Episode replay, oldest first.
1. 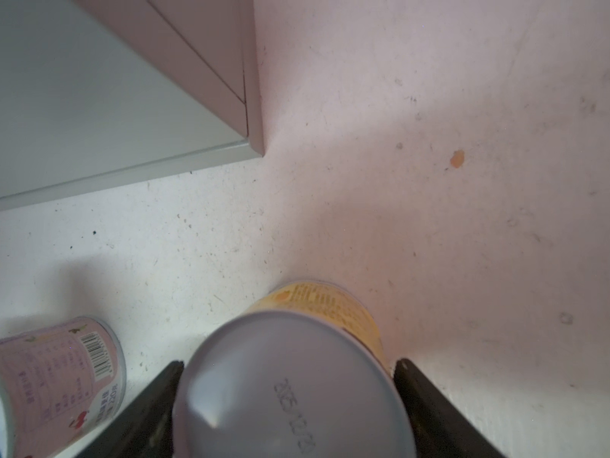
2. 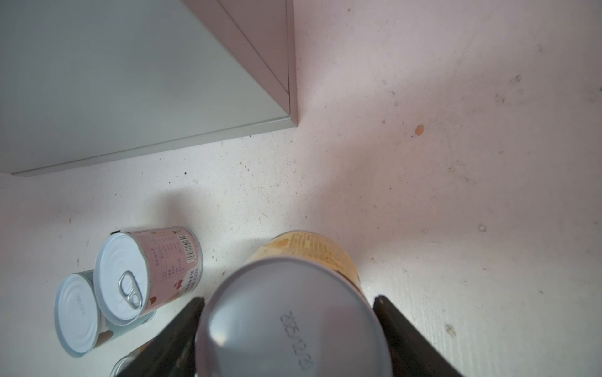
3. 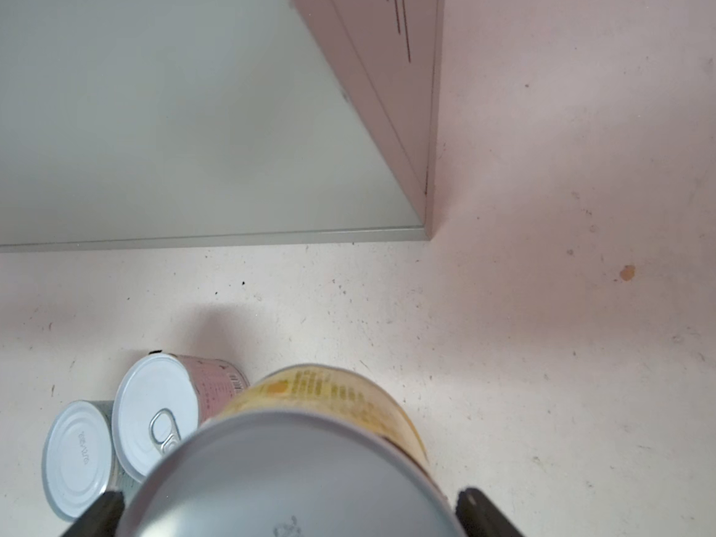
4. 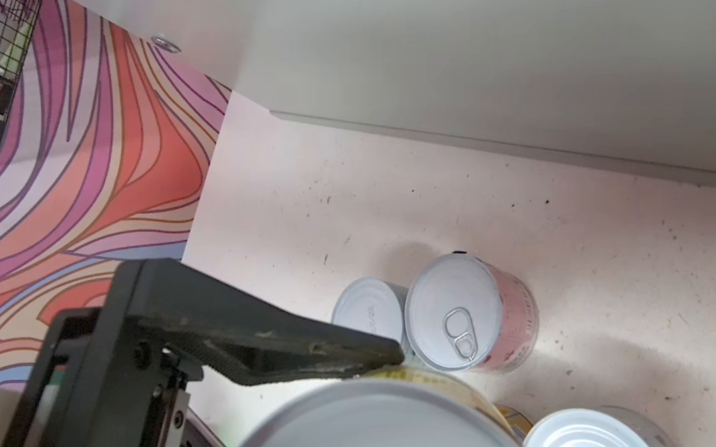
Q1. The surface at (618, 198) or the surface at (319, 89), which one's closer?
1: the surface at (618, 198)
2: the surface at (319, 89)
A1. 1

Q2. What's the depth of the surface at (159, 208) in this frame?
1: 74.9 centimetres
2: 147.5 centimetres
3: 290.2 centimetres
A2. 1

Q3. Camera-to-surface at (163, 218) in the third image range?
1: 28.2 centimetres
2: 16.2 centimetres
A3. 1

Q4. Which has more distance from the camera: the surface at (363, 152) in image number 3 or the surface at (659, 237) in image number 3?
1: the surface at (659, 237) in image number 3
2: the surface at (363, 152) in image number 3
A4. 1

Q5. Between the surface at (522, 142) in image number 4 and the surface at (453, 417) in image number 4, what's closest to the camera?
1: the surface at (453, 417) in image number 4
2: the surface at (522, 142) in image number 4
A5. 1

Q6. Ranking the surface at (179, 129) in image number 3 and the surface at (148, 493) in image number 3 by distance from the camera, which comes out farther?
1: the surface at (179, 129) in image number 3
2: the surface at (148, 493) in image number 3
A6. 1

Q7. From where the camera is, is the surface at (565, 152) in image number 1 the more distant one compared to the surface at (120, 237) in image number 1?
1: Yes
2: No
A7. 2

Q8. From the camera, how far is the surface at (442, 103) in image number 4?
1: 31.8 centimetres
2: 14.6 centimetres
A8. 1

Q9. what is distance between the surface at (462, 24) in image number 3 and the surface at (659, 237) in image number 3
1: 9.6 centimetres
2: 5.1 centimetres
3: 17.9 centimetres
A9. 3

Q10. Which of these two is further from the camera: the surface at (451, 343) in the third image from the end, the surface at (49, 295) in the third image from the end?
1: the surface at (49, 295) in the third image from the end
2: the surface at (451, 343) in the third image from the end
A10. 1

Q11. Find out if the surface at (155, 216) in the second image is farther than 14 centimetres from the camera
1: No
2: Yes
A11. 2

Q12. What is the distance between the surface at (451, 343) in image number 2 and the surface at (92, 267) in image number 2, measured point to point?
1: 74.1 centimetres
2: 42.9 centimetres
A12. 2

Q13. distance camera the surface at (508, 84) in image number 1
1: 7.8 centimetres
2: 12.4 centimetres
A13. 2

